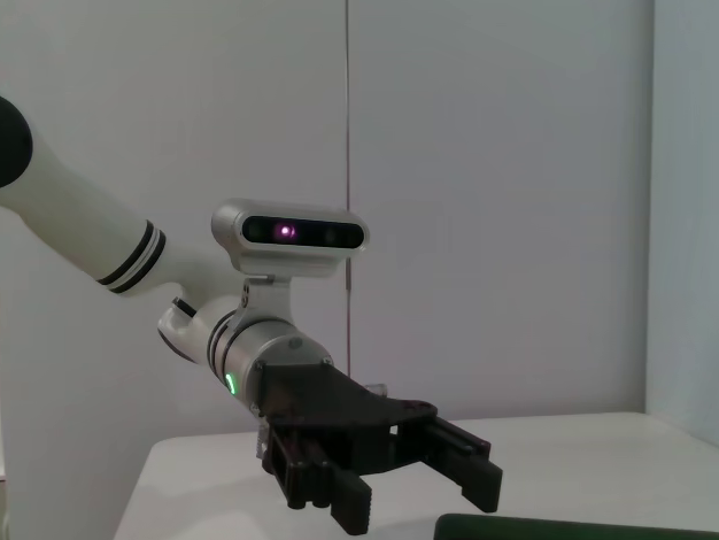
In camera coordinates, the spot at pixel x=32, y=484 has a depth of 808 millimetres.
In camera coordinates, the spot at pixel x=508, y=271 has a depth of 849 millimetres.
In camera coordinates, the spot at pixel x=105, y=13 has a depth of 753 millimetres.
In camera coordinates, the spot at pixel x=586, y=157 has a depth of 845 millimetres.
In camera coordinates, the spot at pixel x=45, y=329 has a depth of 788 millimetres.
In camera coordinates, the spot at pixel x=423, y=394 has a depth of 853 millimetres.
